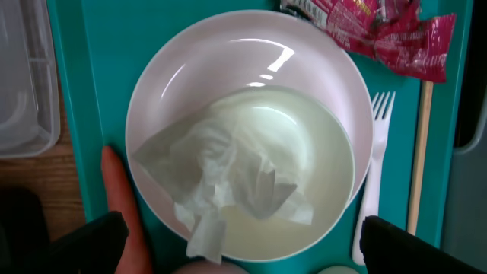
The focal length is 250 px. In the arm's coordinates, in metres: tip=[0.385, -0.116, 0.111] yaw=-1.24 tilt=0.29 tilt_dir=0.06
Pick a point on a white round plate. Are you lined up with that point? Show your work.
White round plate: at (247, 48)
Spot straight below the gripper: (236, 183)
Gap right in the image ~ 0.011 m
Gap up in the image ~ 0.083 m
Image right, in the arm's axes = (cos(yaw), sin(yaw)) = (cos(-1.24), sin(-1.24)) = (0.325, -0.946)
Image up, in the arm's axes = (-sin(yaw), cos(yaw)) = (0.946, 0.325)
Move = gap right * image right + gap up * image up = 0.011 * (0.325, -0.946) + 0.083 * (0.946, 0.325) = (0.082, 0.017) m
New position = tip + move = (0.385, -0.116) + (0.082, 0.017) = (0.467, -0.099) m
Distance to move = sqrt(0.082**2 + 0.017**2) = 0.084 m
Lined up (within 0.02 m)? 0.084 >= 0.02, so no
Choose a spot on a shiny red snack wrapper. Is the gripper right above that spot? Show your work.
Shiny red snack wrapper: at (376, 27)
Spot straight below the gripper: (236, 183)
Gap right in the image ~ 0.110 m
Gap up in the image ~ 0.102 m
Image right, in the arm's axes = (cos(yaw), sin(yaw)) = (cos(-1.24), sin(-1.24)) = (0.325, -0.946)
Image up, in the arm's axes = (-sin(yaw), cos(yaw)) = (0.946, 0.325)
Move = gap right * image right + gap up * image up = 0.110 * (0.325, -0.946) + 0.102 * (0.946, 0.325) = (0.132, -0.071) m
New position = tip + move = (0.385, -0.116) + (0.132, -0.071) = (0.517, -0.187) m
Distance to move = sqrt(0.132**2 + (-0.071)**2) = 0.150 m
Lined up (within 0.02 m)? 0.150 >= 0.02, so no
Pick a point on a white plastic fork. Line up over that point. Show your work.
White plastic fork: at (369, 208)
Spot straight below the gripper: (236, 183)
Gap right in the image ~ 0.119 m
Gap up in the image ~ -0.046 m
Image right, in the arm's axes = (cos(yaw), sin(yaw)) = (cos(-1.24), sin(-1.24)) = (0.325, -0.946)
Image up, in the arm's axes = (-sin(yaw), cos(yaw)) = (0.946, 0.325)
Move = gap right * image right + gap up * image up = 0.119 * (0.325, -0.946) + (-0.046) * (0.946, 0.325) = (-0.005, -0.128) m
New position = tip + move = (0.385, -0.116) + (-0.005, -0.128) = (0.380, -0.244) m
Distance to move = sqrt((-0.005)**2 + (-0.128)**2) = 0.128 m
Lined up before the move (within 0.02 m)? 0.128 >= 0.02, so no
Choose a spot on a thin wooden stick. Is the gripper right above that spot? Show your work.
Thin wooden stick: at (427, 88)
Spot straight below the gripper: (236, 183)
Gap right in the image ~ 0.159 m
Gap up in the image ~ 0.056 m
Image right, in the arm's axes = (cos(yaw), sin(yaw)) = (cos(-1.24), sin(-1.24)) = (0.325, -0.946)
Image up, in the arm's axes = (-sin(yaw), cos(yaw)) = (0.946, 0.325)
Move = gap right * image right + gap up * image up = 0.159 * (0.325, -0.946) + 0.056 * (0.946, 0.325) = (0.105, -0.132) m
New position = tip + move = (0.385, -0.116) + (0.105, -0.132) = (0.490, -0.248) m
Distance to move = sqrt(0.105**2 + (-0.132)**2) = 0.169 m
Lined up (within 0.02 m)? 0.169 >= 0.02, so no
